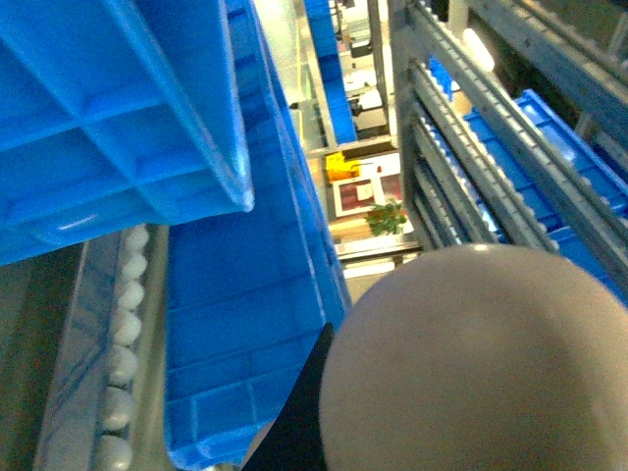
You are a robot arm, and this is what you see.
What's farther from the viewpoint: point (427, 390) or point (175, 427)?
Point (175, 427)
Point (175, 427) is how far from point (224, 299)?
11.8cm
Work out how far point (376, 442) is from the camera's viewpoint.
6.3cm
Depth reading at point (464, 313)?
6.5cm
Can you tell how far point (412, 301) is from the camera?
7.1cm
